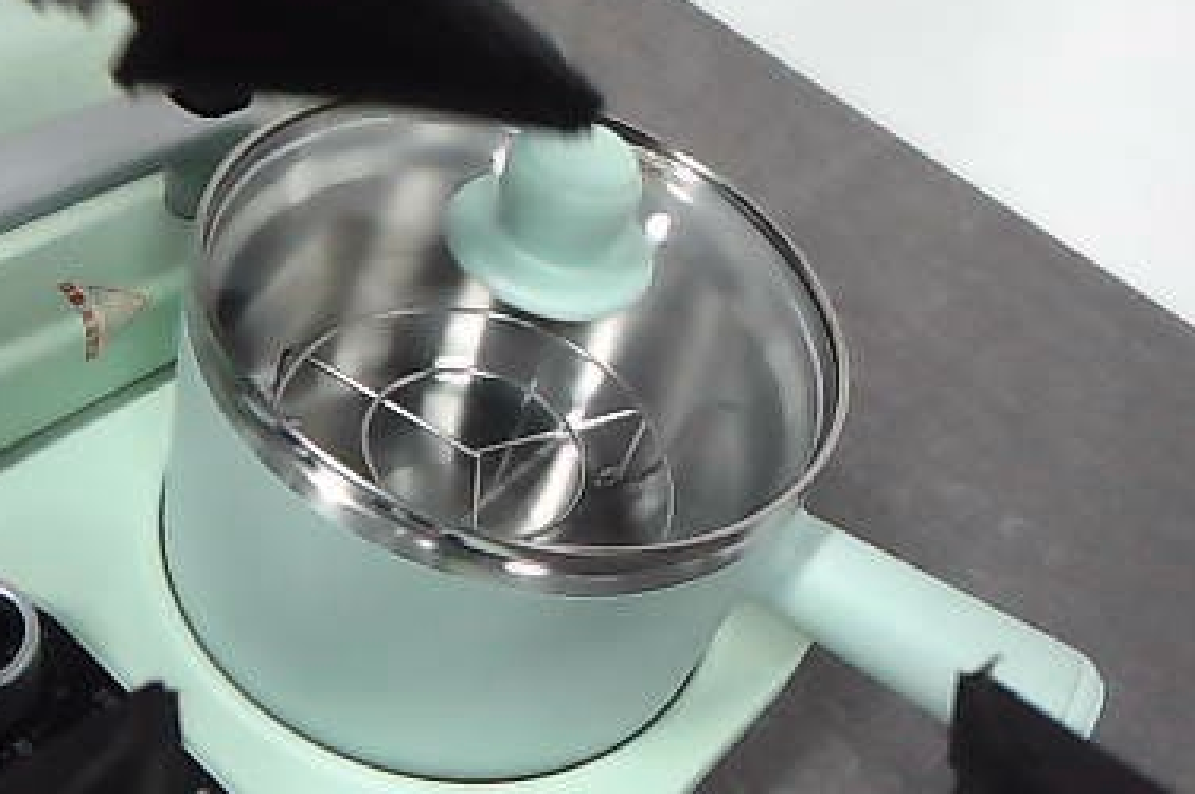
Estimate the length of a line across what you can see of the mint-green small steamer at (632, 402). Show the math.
Physical size ≈ 14.8 cm
Edges: (632, 131), (632, 735)
Apparent size = 735 - 131 = 604 px
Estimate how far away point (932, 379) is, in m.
0.592
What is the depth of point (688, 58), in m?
0.720
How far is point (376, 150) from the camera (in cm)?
36.3
